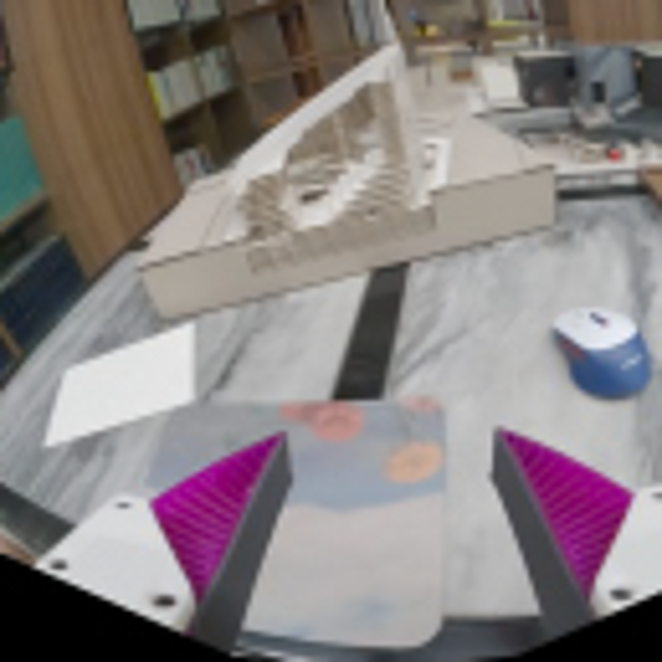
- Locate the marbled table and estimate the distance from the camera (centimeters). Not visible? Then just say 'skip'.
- x=495, y=336, 41 centimeters
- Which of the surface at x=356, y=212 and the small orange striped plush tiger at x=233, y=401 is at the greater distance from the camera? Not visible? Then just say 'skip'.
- skip
